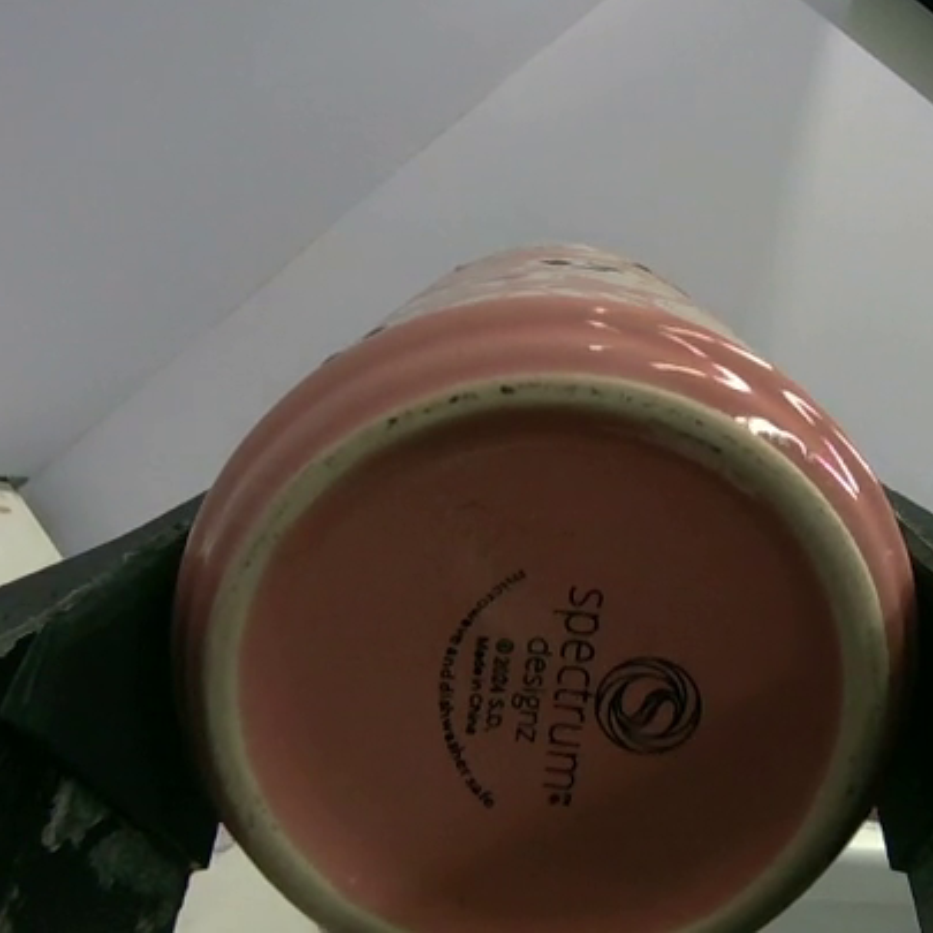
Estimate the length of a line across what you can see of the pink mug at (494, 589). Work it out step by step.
Physical span ≈ 8.2 cm
Endpoints: (178, 589), (911, 589)
Span in the image = 911 - 178 = 733 px
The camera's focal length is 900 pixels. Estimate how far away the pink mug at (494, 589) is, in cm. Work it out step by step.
Depth = focal length × physical span / span in the image = 900 × 8.2 / 733 = 10.1 cm
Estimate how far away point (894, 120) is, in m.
0.90
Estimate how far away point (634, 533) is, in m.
0.10
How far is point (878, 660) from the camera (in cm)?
9.9
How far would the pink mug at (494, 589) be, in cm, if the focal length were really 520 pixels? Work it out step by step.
Depth = focal length × physical span / span in the image = 520 × 8.2 / 733 = 5.8 cm
